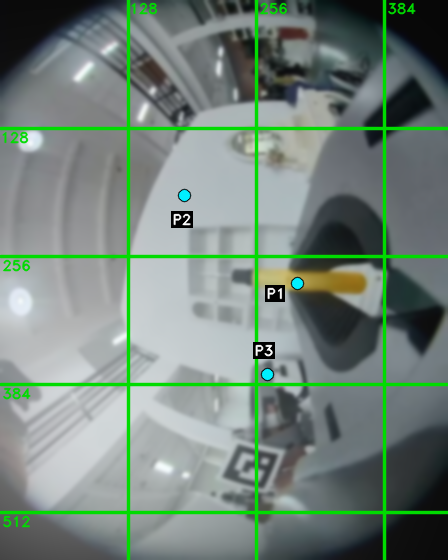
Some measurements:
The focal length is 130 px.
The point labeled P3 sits 0.2m from the camera.
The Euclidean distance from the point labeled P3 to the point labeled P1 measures 0.2m.
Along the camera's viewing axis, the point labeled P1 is 0.1m out.
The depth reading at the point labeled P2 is 1.4m.
